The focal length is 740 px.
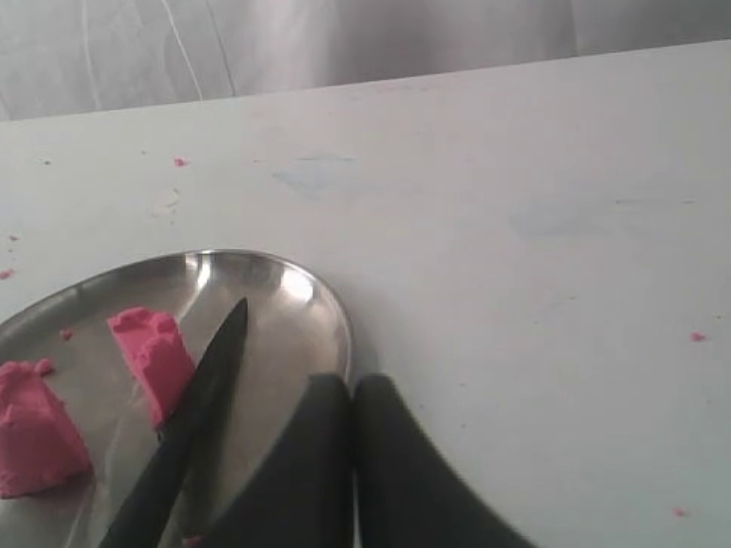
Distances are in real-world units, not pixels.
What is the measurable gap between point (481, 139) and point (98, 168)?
1.159 ft

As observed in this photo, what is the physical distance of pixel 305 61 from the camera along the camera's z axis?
796 millimetres

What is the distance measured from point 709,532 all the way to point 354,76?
1.998ft

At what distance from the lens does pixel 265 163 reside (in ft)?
2.057

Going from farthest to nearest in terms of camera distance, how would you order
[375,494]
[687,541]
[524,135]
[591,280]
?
[524,135], [591,280], [687,541], [375,494]

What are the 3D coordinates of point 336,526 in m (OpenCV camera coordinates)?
(-0.003, 0.025, 0.075)

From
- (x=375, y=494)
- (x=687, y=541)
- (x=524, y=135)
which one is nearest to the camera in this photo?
(x=375, y=494)

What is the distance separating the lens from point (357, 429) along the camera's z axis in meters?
0.093

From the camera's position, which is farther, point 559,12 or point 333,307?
point 559,12

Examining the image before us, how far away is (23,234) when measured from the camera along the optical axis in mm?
594

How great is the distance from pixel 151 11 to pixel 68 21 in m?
0.106

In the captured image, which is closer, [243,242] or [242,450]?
[242,450]

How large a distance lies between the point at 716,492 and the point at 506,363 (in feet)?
0.356

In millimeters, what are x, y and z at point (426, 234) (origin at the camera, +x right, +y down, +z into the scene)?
(40, -26, 489)

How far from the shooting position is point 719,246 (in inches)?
16.81

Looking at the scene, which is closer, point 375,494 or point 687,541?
point 375,494

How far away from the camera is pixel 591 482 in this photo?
315 millimetres

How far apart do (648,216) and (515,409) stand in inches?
7.10

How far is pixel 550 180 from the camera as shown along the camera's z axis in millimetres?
520

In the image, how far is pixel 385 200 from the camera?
53.6cm

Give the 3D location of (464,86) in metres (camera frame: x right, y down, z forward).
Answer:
(0.092, -0.175, 0.690)

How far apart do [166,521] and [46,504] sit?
0.065 m

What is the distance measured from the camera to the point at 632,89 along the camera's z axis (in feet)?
2.032
